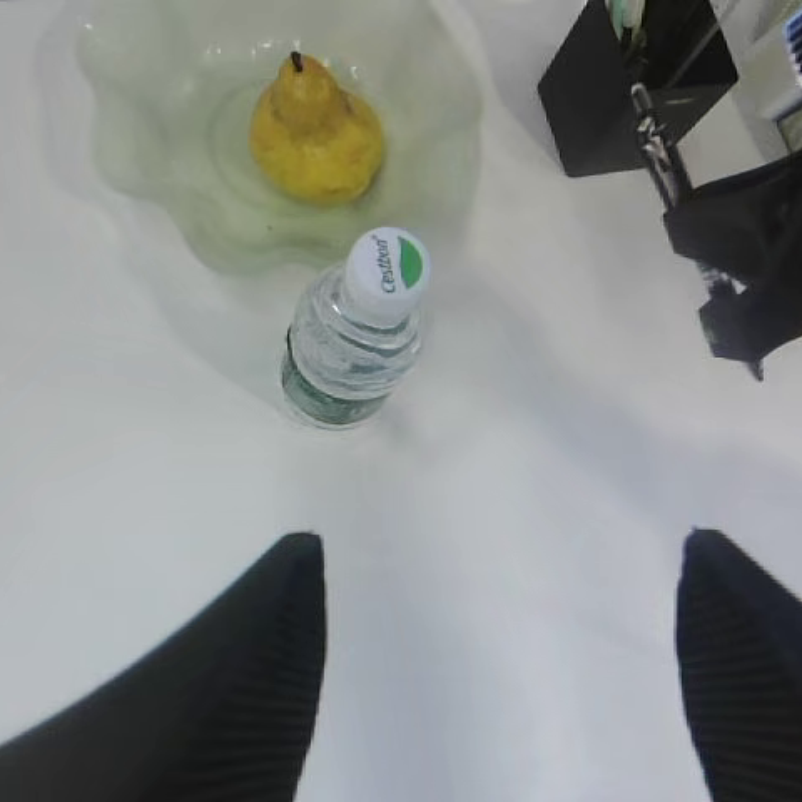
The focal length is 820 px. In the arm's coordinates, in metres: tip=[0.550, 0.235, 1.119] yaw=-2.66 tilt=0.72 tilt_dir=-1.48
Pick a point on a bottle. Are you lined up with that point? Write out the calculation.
Bottle: at (356, 329)
Where the gripper would land, going straight down: (287, 605)
Gap right in the picture ≈ 0.006 m
Gap up in the picture ≈ 0.107 m
Picture right, in the arm's axes = (cos(yaw), sin(yaw)) = (cos(-2.66), sin(-2.66)) = (-0.886, -0.463)
Picture up, in the arm's axes = (-sin(yaw), cos(yaw)) = (0.463, -0.886)
Move = gap right × picture right + gap up × picture up = 0.006 × (-0.886, -0.463) + 0.107 × (0.463, -0.886) = (0.044, -0.098) m
Target = tip + move = (0.550, 0.235) + (0.044, -0.098) = (0.594, 0.137) m
Length of the move = √(0.044² + (-0.098)²) = 0.107 m
Lined up (within 0.02 m)? 0.107 ≥ 0.02, so no
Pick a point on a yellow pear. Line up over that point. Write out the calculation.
Yellow pear: at (314, 134)
Where the gripper would land, going straight down: (287, 605)
Gap right in the picture ≈ -0.011 m (measured parallel to the ground, though from here the point appears right of the landing spot)
Gap up in the picture ≈ 0.243 m
Picture right, in the arm's axes = (cos(yaw), sin(yaw)) = (cos(-2.66), sin(-2.66)) = (-0.886, -0.463)
Picture up, in the arm's axes = (-sin(yaw), cos(yaw)) = (0.463, -0.886)
Move = gap right × picture right + gap up × picture up = -0.011 × (-0.886, -0.463) + 0.243 × (0.463, -0.886) = (0.122, -0.210) m
Target = tip + move = (0.550, 0.235) + (0.122, -0.210) = (0.672, 0.025) m
Length of the move = √(0.122² + (-0.210)²) = 0.243 m
Lined up already (within 0.02 m)? 0.243 ≥ 0.02, so no
